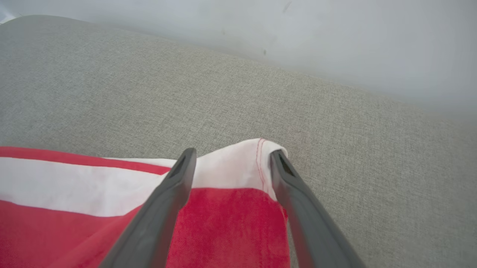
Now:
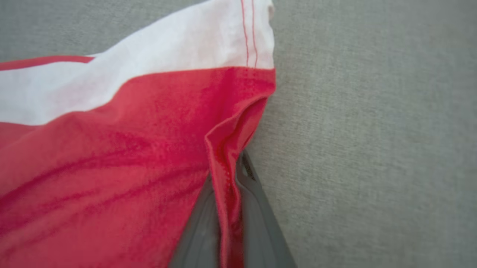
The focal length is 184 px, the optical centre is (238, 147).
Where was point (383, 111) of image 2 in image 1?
[400, 253]
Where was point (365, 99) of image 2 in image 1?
[385, 240]
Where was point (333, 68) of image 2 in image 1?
[359, 206]
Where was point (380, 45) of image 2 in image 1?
[400, 188]
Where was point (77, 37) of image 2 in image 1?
[159, 141]
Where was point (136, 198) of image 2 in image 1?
out of view
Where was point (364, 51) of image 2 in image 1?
[385, 193]
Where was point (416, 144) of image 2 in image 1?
out of view
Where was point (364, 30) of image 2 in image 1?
[386, 172]
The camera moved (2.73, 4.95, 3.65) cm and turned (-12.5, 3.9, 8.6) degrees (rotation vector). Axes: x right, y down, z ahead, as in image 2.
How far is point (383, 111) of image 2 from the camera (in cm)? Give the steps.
In image 1: (400, 253)
Lens distortion: too large to triangulate
Depth: about 10.6 cm
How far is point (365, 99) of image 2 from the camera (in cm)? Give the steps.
In image 1: (385, 240)
Lens distortion: small
With the camera's turn undone = (385, 240) rotated by (12.5, -3.9, -8.6) degrees = (365, 172)
Parallax in y = 172 - 99 = 73 px
Pixels from centre = 172 - 147 = 25 px
Depth = (focal length * move down - pixels from centre * move ahead) / parallax = (184 * 4.95 - 25 * 3.65) / 73 = (910.8 - 91.25) / 73 = 819.55 / 73 = 11.2 cm
